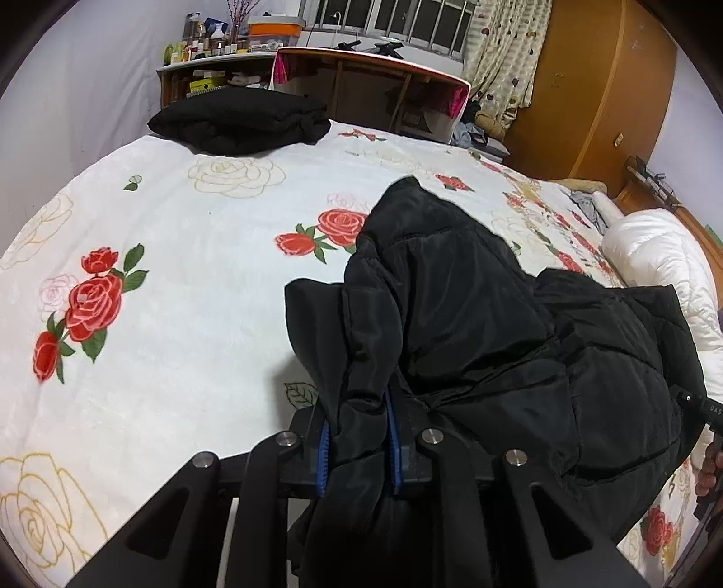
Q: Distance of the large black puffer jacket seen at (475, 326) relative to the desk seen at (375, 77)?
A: 169.1 cm
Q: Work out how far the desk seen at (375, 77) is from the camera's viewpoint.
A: 116.8 cm
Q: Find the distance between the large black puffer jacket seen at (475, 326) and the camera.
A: 13.3 cm
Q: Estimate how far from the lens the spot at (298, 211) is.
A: 37.4 cm
